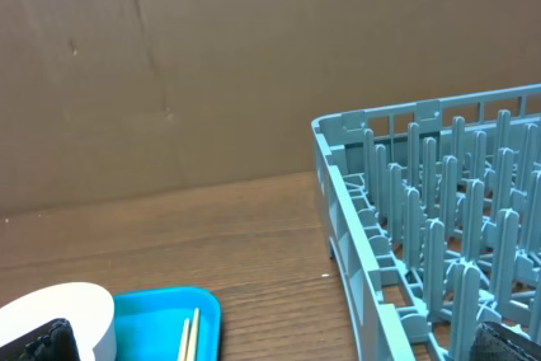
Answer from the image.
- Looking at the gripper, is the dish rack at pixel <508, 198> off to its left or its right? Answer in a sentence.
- The side of the gripper that the dish rack at pixel <508, 198> is on is the right.
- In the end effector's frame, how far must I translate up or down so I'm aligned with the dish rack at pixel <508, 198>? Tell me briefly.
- You'd move 9.0 centimetres down.
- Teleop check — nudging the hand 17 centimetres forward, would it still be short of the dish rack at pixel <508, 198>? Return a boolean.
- True
